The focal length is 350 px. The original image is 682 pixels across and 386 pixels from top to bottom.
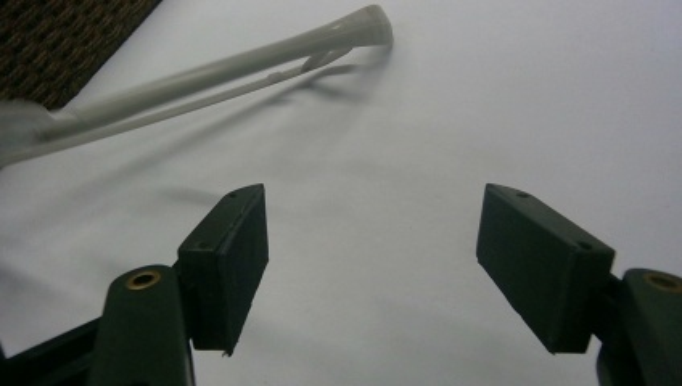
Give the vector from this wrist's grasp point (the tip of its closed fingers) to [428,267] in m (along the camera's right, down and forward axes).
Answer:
(0.035, 0.028, 0.060)

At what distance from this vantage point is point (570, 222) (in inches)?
2.99

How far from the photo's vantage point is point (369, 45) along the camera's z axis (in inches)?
10.87

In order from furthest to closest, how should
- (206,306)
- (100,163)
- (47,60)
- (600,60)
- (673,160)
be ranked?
(47,60)
(100,163)
(600,60)
(673,160)
(206,306)

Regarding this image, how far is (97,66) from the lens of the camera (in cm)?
37.7

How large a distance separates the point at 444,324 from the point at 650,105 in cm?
16.7

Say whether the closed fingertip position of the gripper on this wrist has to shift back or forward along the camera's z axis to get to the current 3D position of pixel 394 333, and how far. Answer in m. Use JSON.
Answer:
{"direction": "forward", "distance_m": 0.048}

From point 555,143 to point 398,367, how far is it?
0.478ft

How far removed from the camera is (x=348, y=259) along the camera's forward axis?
0.610ft

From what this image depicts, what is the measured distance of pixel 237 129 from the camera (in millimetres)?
266

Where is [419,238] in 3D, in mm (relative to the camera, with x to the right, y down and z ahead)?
(41, 23, 182)

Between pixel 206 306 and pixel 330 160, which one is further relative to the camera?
pixel 330 160

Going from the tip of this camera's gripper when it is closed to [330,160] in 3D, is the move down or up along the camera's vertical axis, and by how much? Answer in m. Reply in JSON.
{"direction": "up", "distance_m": 0.030}

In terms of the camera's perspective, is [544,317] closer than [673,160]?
Yes

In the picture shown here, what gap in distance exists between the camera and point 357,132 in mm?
231

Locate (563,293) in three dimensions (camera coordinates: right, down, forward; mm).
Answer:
(45, 20, 69)

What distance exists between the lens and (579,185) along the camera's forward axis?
0.177m

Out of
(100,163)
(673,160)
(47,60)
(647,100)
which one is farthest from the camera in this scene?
(47,60)

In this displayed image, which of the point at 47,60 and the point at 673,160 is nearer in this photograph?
the point at 673,160

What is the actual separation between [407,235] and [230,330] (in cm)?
12.6

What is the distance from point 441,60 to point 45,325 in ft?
1.031

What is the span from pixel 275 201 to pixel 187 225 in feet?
0.206

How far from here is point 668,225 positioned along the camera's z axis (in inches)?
6.19

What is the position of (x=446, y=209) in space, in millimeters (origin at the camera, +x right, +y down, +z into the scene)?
(57, 9, 187)

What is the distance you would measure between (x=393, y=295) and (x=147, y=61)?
1.144 feet

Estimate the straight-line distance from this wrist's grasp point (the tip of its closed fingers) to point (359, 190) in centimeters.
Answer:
9.5

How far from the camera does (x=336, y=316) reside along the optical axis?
0.172m
